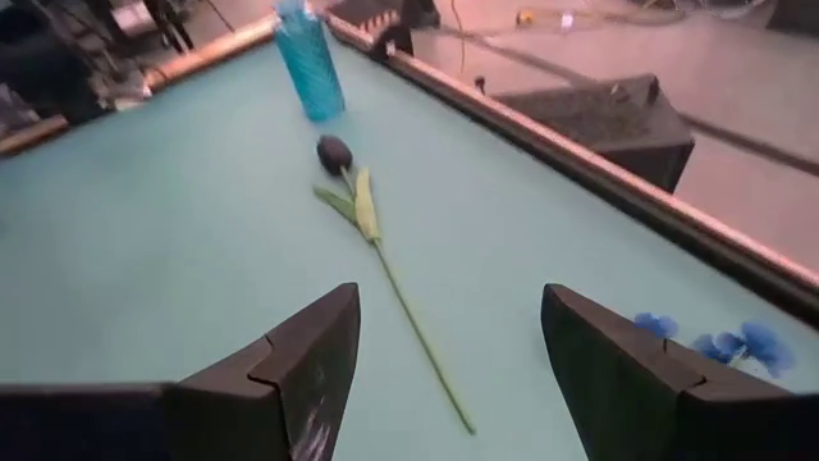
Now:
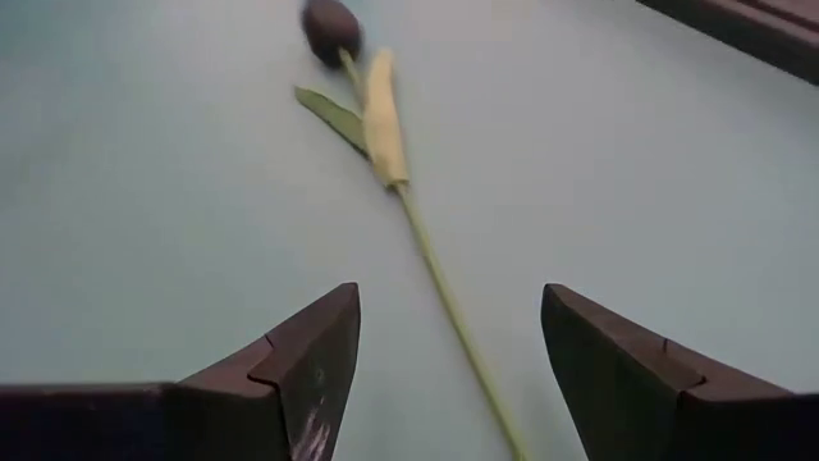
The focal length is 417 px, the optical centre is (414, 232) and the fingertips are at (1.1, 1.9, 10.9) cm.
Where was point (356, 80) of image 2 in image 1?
[349, 183]
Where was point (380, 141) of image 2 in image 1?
[364, 216]
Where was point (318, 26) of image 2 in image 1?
[327, 154]
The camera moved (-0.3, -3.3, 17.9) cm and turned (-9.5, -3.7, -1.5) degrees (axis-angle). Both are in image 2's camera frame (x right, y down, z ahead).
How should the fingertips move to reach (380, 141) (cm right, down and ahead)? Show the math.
Match in image 1: (364, 216)
Lens distortion: small, but the shift is too small to rely on once the turn is undone
Depth ≈ 21.6 cm
Right of the camera = (x - centre x) × depth / focal length = (380 - 414) × 21.6 / 417 = -1.8 cm
Down from the camera = (y - centre y) × depth / focal length = (141 - 232) × 21.6 / 417 = -4.7 cm
Offset = (right, down, depth) - fingertips = (-1.8, -4.7, 21.6) - (1.1, 1.9, 10.9) = (-2.9, -6.6, 10.7) cm
Between the fingers? no
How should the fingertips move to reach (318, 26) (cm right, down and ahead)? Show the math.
Match in image 1: (327, 154)
Lens distortion: small
With the camera's turn undone = (327, 154) rotated by (9.5, 3.7, 1.5) degrees = (354, 79)
Parallax in y = 79 - 26 = 53 px
Pixels from centre = 79 - 232 = -153 px
Depth = (focal length × move down - pixels from centre × move ahead) / parallax = (417 × (-3.3) - (-153) × 17.9) / 53 = (-1376.1 - (-2738.7)) / 53 = 1362.6 / 53 = 25.7 cm
Right of the camera = (x - centre x) × depth / focal length = (318 - 414) × 25.7 / 417 = -5.9 cm
Down from the camera = (y - centre y) × depth / focal length = (26 - 232) × 25.7 / 417 = -12.7 cm
Offset = (right, down, depth) - fingertips = (-5.9, -12.7, 25.7) - (1.1, 1.9, 10.9) = (-7.0, -14.6, 14.8) cm
Between the fingers? no
